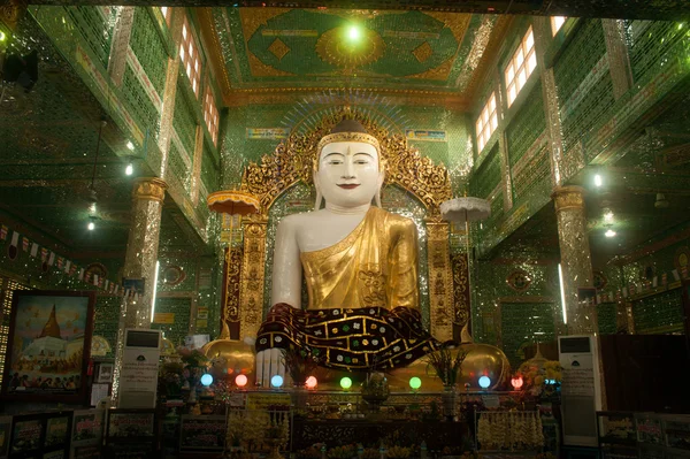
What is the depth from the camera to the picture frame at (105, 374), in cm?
882.8
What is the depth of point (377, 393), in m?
5.535
